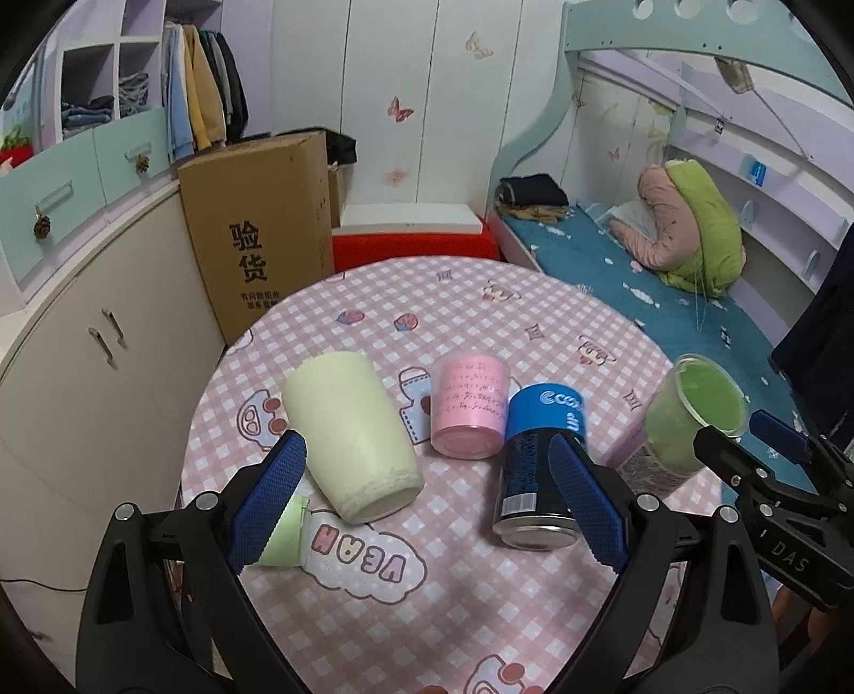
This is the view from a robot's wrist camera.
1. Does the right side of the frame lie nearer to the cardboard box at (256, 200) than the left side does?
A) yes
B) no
B)
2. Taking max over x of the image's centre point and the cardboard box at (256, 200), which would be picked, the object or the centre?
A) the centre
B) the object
A)
